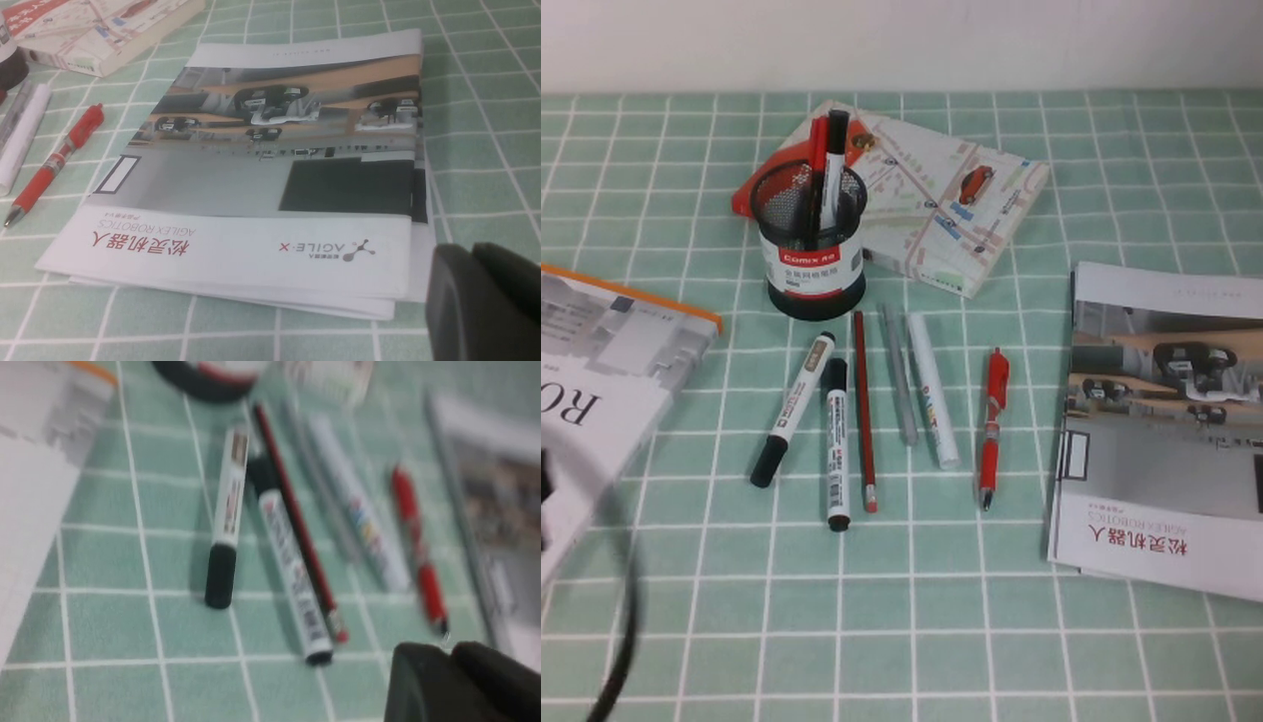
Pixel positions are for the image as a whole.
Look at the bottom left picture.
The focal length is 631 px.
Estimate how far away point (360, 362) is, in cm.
55.0
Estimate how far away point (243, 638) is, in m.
0.356
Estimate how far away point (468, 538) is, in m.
0.489
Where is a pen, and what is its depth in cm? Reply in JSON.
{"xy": [225, 512], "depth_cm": 39.1}
